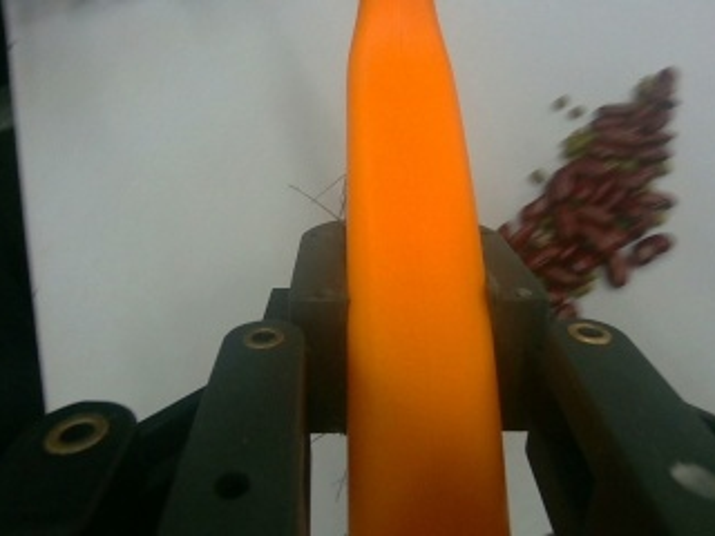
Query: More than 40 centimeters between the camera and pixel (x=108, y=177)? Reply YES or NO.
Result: NO
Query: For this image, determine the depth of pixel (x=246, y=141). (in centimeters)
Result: approx. 23.3 centimeters
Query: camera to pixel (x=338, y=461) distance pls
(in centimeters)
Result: approx. 16.0 centimeters
